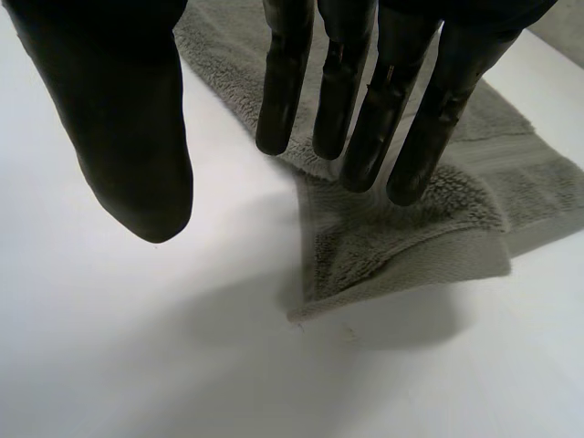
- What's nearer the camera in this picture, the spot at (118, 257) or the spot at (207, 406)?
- the spot at (207, 406)
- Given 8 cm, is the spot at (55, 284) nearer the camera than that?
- no
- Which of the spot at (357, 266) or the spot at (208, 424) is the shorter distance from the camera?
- the spot at (208, 424)
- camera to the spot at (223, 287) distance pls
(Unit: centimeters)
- 18.6 cm
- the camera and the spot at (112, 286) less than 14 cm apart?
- no
